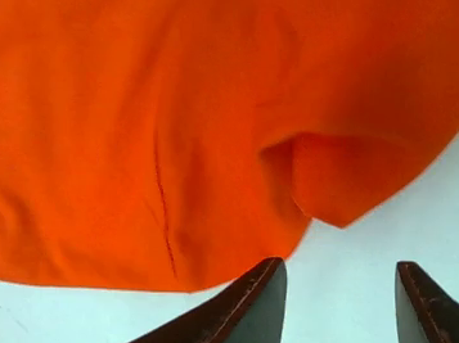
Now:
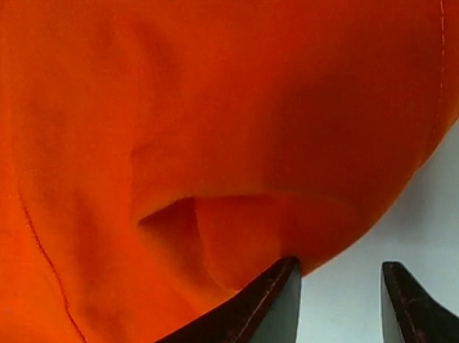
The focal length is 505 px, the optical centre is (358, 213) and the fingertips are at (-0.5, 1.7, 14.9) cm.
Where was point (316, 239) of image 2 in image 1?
[380, 179]
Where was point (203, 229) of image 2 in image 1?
[298, 164]
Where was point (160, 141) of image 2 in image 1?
[277, 99]
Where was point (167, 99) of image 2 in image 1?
[289, 70]
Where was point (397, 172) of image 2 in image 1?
[444, 134]
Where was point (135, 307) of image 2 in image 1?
[216, 240]
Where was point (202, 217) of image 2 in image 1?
[298, 156]
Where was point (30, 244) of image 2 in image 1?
[149, 177]
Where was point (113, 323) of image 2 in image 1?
[198, 250]
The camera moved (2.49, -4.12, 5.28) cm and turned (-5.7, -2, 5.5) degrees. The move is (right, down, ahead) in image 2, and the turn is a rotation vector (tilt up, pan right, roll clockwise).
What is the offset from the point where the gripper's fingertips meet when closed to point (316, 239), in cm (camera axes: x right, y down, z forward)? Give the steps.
Same point in image 1: (380, 179)
Lens distortion: small
With the camera's turn undone = (380, 179) rotated by (5.7, 2, -5.5) degrees = (392, 125)
Shift in y = 125 - 239 = -114 px
Pixels from centre = 125 - 213 = -88 px
Depth = (focal length * move down - pixels from centre * move ahead) / shift = (505 * (-4.12) - (-88) * 5.28) / (-114) = (-2080.6 - (-464.64)) / (-114) = -1615.96 / (-114) = 14.2 cm
Right of the camera = (x - centre x) * depth / focal length = (316 - 358) * 14.2 / 505 = -1.2 cm
Down from the camera = (y - centre y) * depth / focal length = (239 - 213) * 14.2 / 505 = 0.7 cm
From the fingertips = (right, down, depth) - fingertips = (-1.2, 0.7, 14.2) - (-0.5, 1.7, 14.9) = (-0.7, -1.0, -0.7) cm
Would closing now pinch that exact spot? maybe
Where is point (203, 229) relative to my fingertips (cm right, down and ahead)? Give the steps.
Same point in image 1: (298, 164)
Lens distortion: small
With the camera's turn undone = (298, 164) rotated by (5.7, 2, -5.5) degrees = (308, 118)
Shift in y = 118 - 229 = -111 px
Pixels from centre = 118 - 213 = -95 px
Depth = (focal length * move down - pixels from centre * move ahead) / shift = (505 * (-4.12) - (-95) * 5.28) / (-111) = (-2080.6 - (-501.6)) / (-111) = -1579 / (-111) = 14.2 cm
Right of the camera = (x - centre x) * depth / focal length = (203 - 358) * 14.2 / 505 = -4.4 cm
Down from the camera = (y - centre y) * depth / focal length = (229 - 213) * 14.2 / 505 = 0.4 cm
From the fingertips = (right, down, depth) - fingertips = (-4.4, 0.4, 14.2) - (-0.5, 1.7, 14.9) = (-3.9, -1.3, -0.7) cm
Would closing now pinch that exact spot? maybe
